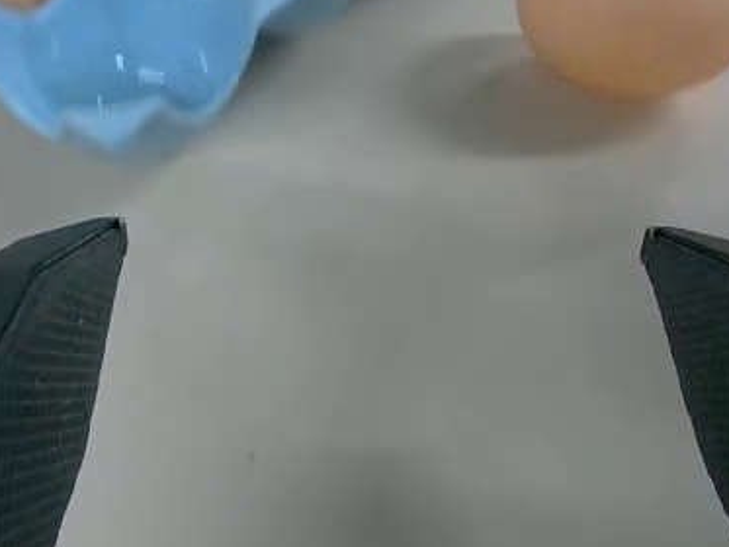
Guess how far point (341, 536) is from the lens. about 0.114 m
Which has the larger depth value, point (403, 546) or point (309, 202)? point (309, 202)
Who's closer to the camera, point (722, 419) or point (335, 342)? point (722, 419)
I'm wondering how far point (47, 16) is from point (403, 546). about 0.121 m
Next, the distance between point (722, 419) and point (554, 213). about 0.076 m
